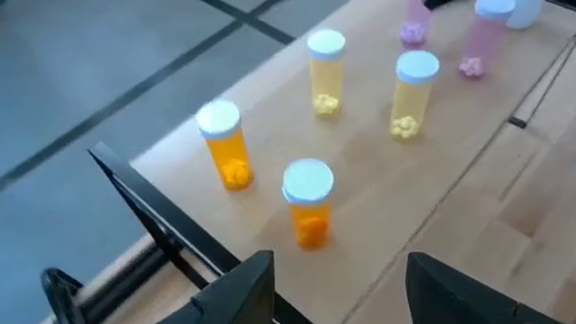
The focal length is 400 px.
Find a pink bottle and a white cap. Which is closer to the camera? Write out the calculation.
Pink bottle: pixel (494, 3), depth ≈ 28.8 cm
White cap: pixel (307, 178), depth ≈ 20.5 cm
Compare the depths: 20.5 < 28.8
Answer: white cap
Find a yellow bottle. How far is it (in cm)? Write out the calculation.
Location: (217, 118)
Edge pixels: (210, 151), (243, 139)
Size in pixels = sqrt((243 - 210)^2 + (151 - 139)^2) = 35 px
Actual size ≈ 2.2 cm
Distance = focal length * actual size / size in pixels = 400 * 2.2 / 35 = 25.1 cm
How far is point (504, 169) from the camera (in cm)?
45.8
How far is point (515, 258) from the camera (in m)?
0.398
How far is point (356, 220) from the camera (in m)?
0.260
